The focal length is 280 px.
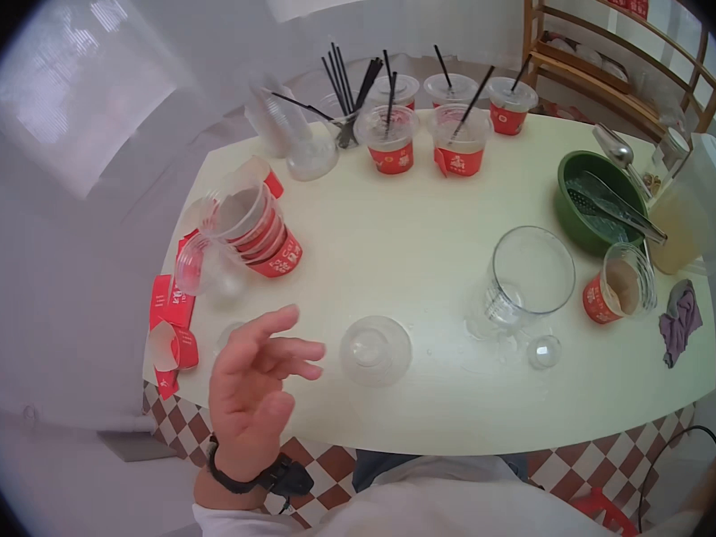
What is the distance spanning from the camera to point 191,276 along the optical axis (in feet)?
1.28

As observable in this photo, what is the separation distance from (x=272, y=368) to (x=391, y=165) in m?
0.35

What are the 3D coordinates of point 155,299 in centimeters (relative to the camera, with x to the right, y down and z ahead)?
(-44.7, 6.2, 48.3)

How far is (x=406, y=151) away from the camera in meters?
0.39

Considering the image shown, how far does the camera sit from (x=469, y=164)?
0.38m

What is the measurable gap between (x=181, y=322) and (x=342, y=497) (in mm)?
414

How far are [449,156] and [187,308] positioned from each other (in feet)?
1.72

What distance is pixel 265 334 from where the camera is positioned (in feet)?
0.51

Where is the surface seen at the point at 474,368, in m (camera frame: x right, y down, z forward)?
(0.146, 0.125, 0.307)

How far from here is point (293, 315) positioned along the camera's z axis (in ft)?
0.52

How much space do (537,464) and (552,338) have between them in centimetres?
91.3

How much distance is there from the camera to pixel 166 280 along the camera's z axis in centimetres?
49.1

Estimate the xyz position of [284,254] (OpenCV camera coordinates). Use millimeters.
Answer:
(-104, -20, 378)

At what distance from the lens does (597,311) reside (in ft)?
0.83

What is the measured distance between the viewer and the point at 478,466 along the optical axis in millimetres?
303

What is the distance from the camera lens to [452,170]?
1.326 feet
